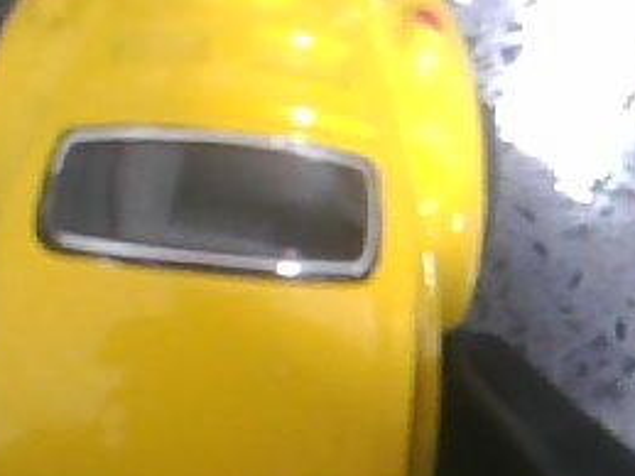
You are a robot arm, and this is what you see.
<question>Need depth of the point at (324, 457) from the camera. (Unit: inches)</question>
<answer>The camera is 3.4in from the point at (324, 457).</answer>
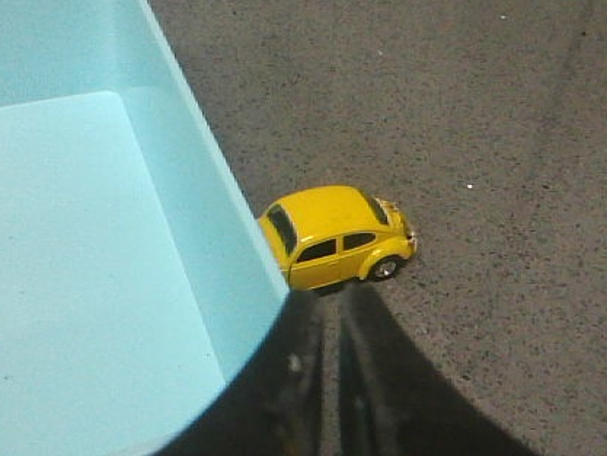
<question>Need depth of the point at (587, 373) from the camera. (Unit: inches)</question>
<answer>The camera is 13.4in from the point at (587, 373).</answer>
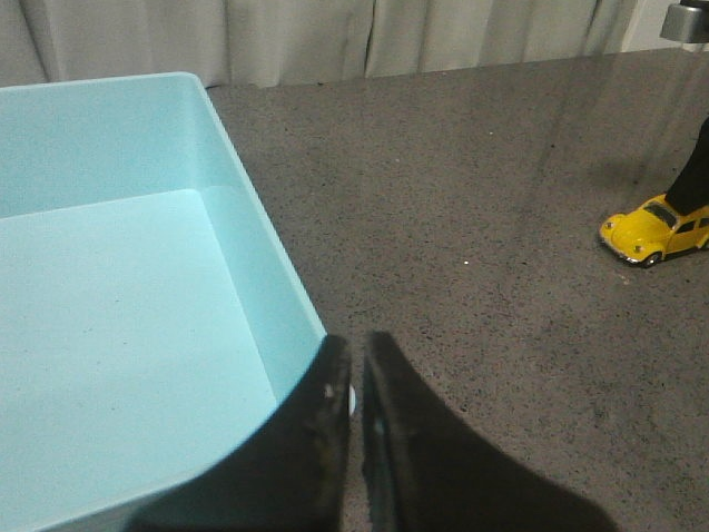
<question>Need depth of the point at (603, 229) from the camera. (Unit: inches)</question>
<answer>The camera is 18.3in from the point at (603, 229).</answer>
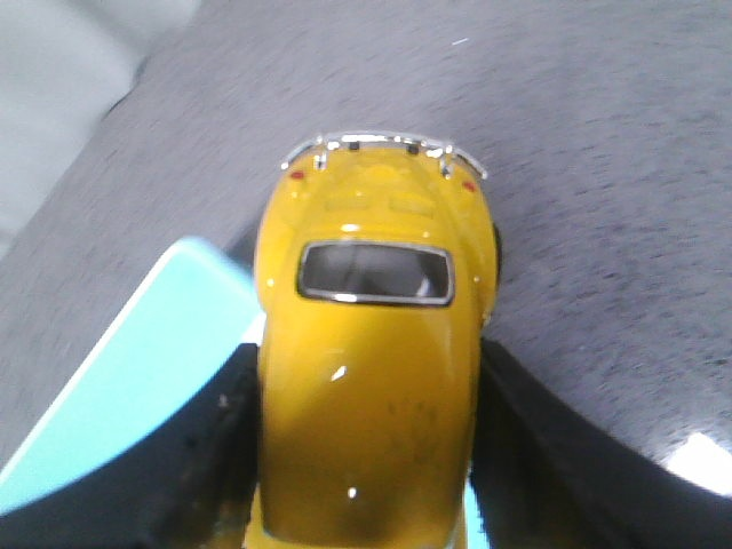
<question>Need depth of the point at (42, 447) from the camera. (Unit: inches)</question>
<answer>The camera is 10.5in from the point at (42, 447).</answer>
